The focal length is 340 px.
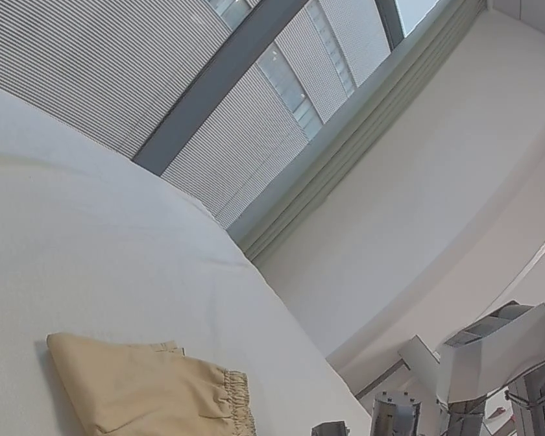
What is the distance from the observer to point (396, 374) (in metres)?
2.253

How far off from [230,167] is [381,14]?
4.375 ft

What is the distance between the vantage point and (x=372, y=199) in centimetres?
224.5

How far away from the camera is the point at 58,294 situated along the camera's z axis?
319mm

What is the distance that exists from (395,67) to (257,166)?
39.33 inches

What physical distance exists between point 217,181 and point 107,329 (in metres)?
1.518

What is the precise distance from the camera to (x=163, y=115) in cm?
148.2

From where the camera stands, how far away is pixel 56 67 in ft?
3.356

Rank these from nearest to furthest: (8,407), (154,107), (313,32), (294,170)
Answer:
(8,407), (154,107), (313,32), (294,170)

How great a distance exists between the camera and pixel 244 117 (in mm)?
1706

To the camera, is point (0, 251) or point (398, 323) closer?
point (0, 251)

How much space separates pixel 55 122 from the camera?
916 millimetres

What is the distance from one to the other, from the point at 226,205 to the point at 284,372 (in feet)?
4.442

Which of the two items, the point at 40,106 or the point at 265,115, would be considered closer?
the point at 40,106

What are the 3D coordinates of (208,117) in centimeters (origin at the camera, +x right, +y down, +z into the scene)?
(-26.9, -46.2, 154.5)

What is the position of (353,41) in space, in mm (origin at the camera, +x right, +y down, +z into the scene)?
(505, -989, 1946)

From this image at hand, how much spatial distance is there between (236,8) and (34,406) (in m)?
1.638

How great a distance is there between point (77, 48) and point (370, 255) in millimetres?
1872

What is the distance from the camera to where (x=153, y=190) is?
1136 millimetres

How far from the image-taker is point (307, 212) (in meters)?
2.278

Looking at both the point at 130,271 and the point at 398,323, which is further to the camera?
the point at 398,323

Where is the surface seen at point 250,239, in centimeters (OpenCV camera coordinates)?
(-12.8, 12.6, 203.8)

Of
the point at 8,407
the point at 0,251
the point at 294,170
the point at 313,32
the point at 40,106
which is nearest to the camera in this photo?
the point at 8,407
